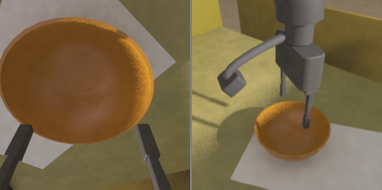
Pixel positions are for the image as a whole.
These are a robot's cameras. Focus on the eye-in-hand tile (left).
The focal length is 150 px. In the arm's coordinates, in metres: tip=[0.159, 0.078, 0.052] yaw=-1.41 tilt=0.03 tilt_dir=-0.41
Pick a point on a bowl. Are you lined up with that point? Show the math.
Bowl: pixel (75, 80)
Where the gripper would land: (86, 76)
Offset right in the image: about -0.016 m
Offset up in the image: about -0.005 m
Image right, in the arm's axes = (cos(yaw), sin(yaw)) = (cos(-1.41), sin(-1.41)) = (0.160, -0.987)
Image up, in the arm's axes = (-sin(yaw), cos(yaw)) = (0.987, 0.160)
Move = offset right * image right + offset up * image up = -0.016 * (0.160, -0.987) + (-0.005) * (0.987, 0.160) = (-0.007, 0.015) m
Target = tip + move = (0.159, 0.078) + (-0.007, 0.015) = (0.152, 0.093) m
Distance to move = sqrt((-0.007)^2 + 0.015^2) = 0.017 m
Lined up (within 0.02 m)? 0.017 < 0.02, so yes
